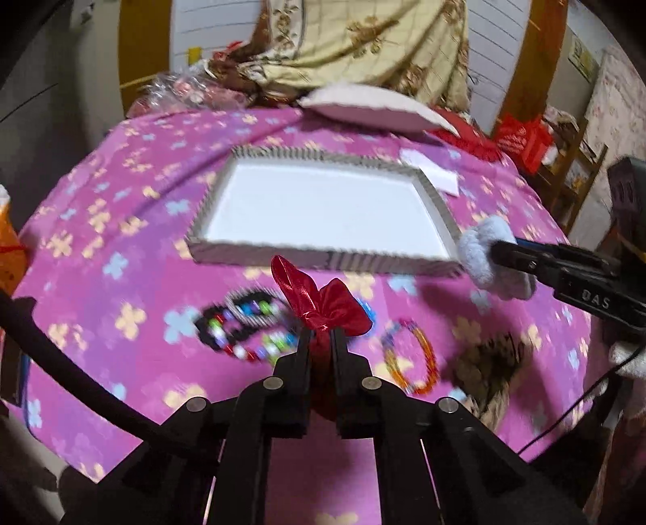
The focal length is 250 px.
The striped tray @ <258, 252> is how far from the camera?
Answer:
around 23.9 centimetres
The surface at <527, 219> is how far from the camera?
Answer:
around 47.6 centimetres
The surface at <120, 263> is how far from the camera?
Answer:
around 23.3 centimetres
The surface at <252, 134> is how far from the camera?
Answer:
around 44.4 centimetres
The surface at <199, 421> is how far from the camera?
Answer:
around 6.2 centimetres
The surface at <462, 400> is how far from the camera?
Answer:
around 19.4 centimetres
